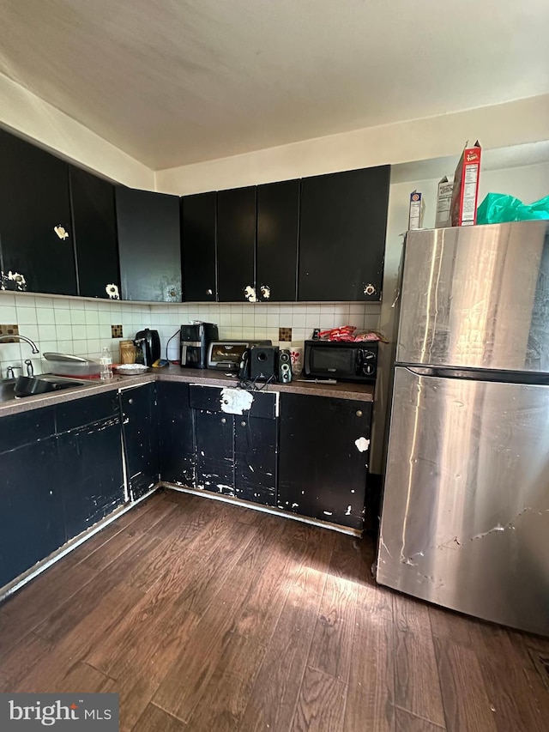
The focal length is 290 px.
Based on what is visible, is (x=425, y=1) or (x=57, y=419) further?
(x=57, y=419)

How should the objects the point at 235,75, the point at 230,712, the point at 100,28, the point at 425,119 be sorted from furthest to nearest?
the point at 425,119, the point at 235,75, the point at 100,28, the point at 230,712

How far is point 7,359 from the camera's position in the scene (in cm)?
164

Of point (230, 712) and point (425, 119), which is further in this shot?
point (425, 119)

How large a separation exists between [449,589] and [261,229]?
2120 millimetres

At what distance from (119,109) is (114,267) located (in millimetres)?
843

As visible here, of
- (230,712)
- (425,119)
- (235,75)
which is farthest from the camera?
(425,119)

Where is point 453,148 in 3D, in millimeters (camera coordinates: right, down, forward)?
(988, -1199, 1598)

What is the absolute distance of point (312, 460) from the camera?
66.5 inches

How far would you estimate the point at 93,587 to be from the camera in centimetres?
134

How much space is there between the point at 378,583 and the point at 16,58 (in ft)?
9.55

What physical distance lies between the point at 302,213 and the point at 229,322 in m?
0.97

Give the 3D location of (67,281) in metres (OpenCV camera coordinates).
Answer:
(-1.16, -0.47, 1.62)

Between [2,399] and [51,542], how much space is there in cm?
80

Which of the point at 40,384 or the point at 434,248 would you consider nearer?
the point at 434,248

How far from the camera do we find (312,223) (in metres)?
1.76

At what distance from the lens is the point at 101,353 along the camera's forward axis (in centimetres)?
215

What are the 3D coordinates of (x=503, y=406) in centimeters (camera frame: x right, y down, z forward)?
(85, 15, 108)

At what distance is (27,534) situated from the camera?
1.32 m

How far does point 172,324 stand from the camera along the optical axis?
8.18ft

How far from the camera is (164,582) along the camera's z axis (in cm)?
138

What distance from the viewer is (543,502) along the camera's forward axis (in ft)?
3.58

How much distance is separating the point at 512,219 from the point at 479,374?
25.2 inches
